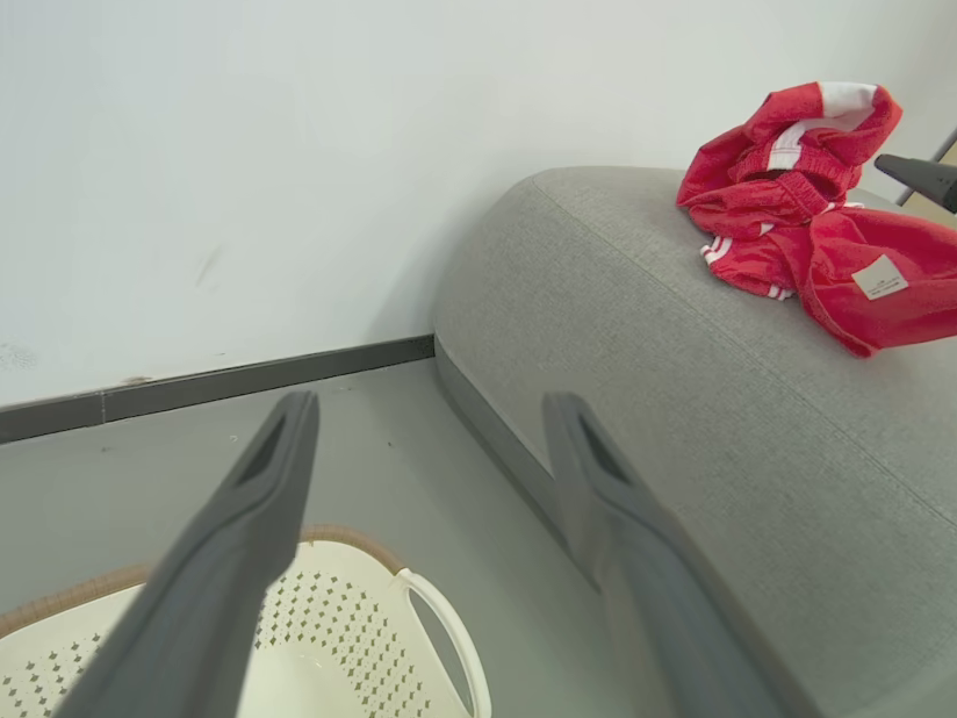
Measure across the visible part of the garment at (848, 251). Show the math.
Actual size ≈ 20.4 cm
Opposite edges: (754, 116), (913, 343)
Size in the image = √((913 - 754)² + (343 - 116)²) = 277 px
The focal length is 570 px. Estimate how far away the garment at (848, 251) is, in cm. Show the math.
Depth = focal length × actual size / size in the image = 570 × 20.4 / 277 = 42.0 cm
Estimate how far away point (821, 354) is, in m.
0.42
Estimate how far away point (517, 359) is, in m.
0.57
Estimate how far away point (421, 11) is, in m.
0.47
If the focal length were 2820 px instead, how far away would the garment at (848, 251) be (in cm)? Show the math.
Depth = focal length × actual size / size in the image = 2820 × 20.4 / 277 = 207.7 cm
